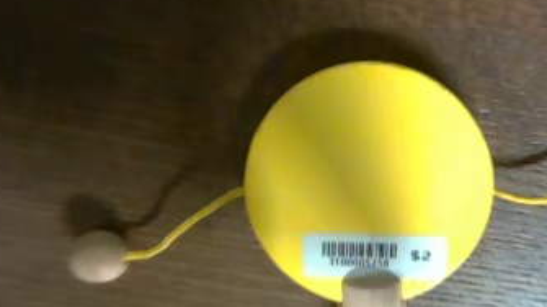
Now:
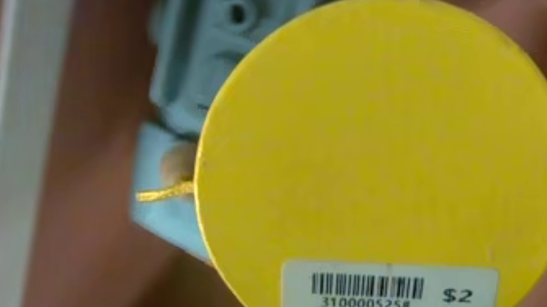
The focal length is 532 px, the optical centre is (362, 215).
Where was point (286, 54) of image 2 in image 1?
moved
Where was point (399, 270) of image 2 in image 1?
moved
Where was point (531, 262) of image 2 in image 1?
moved
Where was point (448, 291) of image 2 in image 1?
moved
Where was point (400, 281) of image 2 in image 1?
moved
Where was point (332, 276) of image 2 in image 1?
moved
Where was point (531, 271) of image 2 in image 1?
moved
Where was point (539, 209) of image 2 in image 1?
moved
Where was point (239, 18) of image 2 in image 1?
out of view
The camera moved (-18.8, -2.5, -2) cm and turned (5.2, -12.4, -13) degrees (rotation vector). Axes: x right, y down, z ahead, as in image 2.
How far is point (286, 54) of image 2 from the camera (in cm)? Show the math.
Same point in image 1: it moved, so can't triangulate
Estimated depth ≈ 6.7 cm
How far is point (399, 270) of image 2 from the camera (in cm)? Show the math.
Same point in image 1: it moved, so can't triangulate
Estimated depth ≈ 7.3 cm
